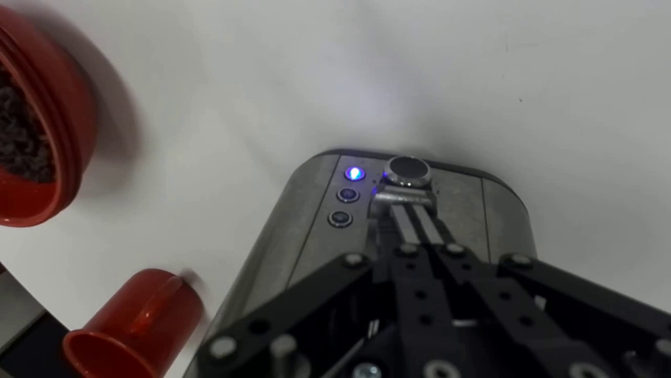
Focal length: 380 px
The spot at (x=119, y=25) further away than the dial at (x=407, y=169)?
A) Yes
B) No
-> A
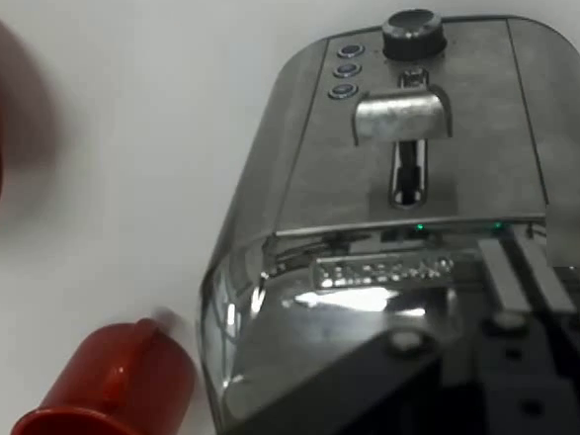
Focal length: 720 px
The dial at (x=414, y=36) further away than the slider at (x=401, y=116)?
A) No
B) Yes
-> B
